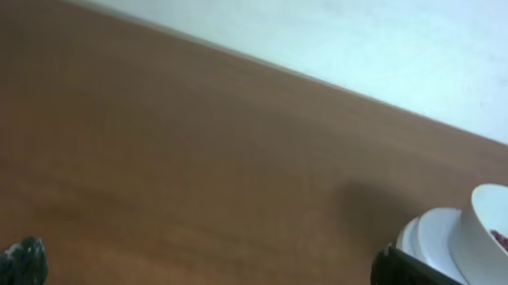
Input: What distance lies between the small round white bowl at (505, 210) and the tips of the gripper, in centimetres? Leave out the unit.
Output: 32.7
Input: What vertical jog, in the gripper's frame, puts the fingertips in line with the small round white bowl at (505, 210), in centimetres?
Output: 11.5 down
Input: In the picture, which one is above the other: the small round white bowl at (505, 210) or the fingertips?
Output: the small round white bowl at (505, 210)
